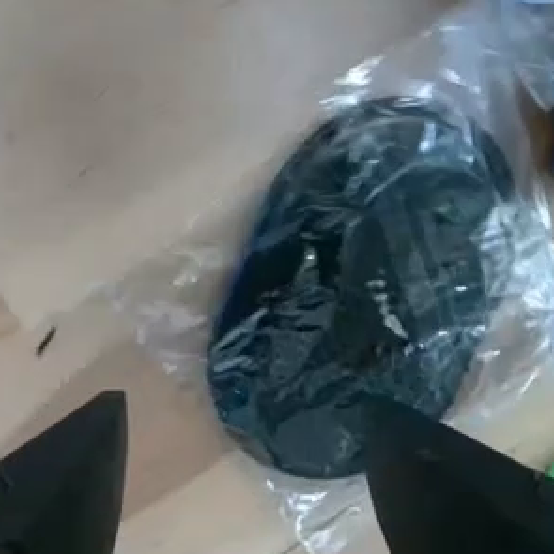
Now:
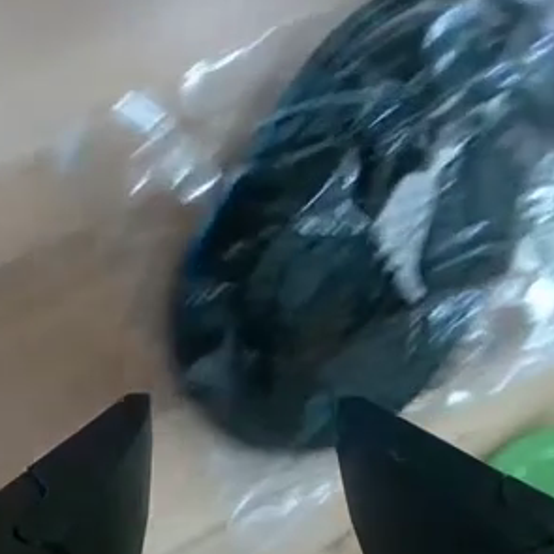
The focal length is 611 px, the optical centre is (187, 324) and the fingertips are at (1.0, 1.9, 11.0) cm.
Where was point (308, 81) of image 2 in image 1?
[272, 204]
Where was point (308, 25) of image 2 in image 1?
[259, 170]
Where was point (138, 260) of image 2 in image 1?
[178, 348]
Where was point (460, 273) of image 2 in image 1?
[441, 312]
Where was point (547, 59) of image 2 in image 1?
[458, 143]
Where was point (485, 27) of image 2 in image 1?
[397, 136]
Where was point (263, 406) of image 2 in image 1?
[299, 442]
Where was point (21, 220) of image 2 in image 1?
[93, 335]
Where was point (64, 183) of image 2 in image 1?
[117, 305]
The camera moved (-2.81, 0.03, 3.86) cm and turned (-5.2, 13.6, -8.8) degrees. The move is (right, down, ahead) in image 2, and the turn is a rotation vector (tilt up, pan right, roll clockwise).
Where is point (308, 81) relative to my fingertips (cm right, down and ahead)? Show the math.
In image 1: (272, 204)
Lens distortion: small
Corrected for the turn = (272, 204) rotated by (5.2, -13.6, 8.8) degrees = (149, 150)
Shift in x = 149 − 308 = -159 px
Pixels from centre = 149 − 187 = -38 px
Depth = (focal length × move right − pixels from centre × move ahead) ÷ shift = (611 × (-2.81) − (-38) × 3.86) ÷ (-159) = (-1716.91 − (-146.68)) ÷ (-159) = -1570.23 ÷ (-159) = 9.9 cm
Right of the camera = (x − centre x) × depth ÷ focal length = (308 − 187) × 9.9 ÷ 611 = 2.0 cm
Down from the camera = (y − centre y) × depth ÷ focal length = (81 − 324) × 9.9 ÷ 611 = -3.9 cm
From the fingertips = (right, down, depth) − fingertips = (2.0, -3.9, 9.9) − (1.0, 1.9, 11.0) = (1.0, -5.8, -1.1) cm
Would the fingertips close on that exact spot? no
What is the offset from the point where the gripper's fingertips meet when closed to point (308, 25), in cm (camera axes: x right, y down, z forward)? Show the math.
In image 1: (259, 170)
Lens distortion: small
Corrected for the turn = (259, 170) rotated by (5.2, -13.6, 8.8) degrees = (141, 112)
Shift in x = 141 − 308 = -167 px
Pixels from centre = 141 − 187 = -46 px
Depth = (focal length × move right − pixels from centre × move ahead) ÷ shift = (611 × (-2.81) − (-46) × 3.86) ÷ (-167) = (-1716.91 − (-177.56)) ÷ (-167) = -1539.35 ÷ (-167) = 9.2 cm
Right of the camera = (x − centre x) × depth ÷ focal length = (308 − 187) × 9.2 ÷ 611 = 1.8 cm
Down from the camera = (y − centre y) × depth ÷ focal length = (25 − 324) × 9.2 ÷ 611 = -4.5 cm
From the fingertips = (right, down, depth) − fingertips = (1.8, -4.5, 9.2) − (1.0, 1.9, 11.0) = (0.8, -6.4, -1.8) cm
Would the fingertips close on that exact spot? no
